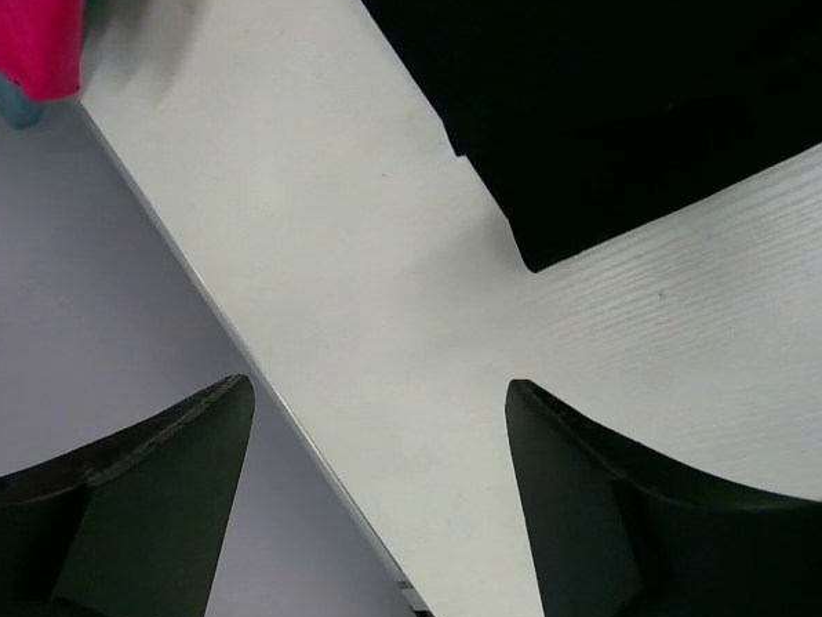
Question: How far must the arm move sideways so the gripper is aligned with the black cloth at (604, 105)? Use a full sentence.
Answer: The off-center distance of the black cloth at (604, 105) from the gripper centerline is 7.8 cm to the right.

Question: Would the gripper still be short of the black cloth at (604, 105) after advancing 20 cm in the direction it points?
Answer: no

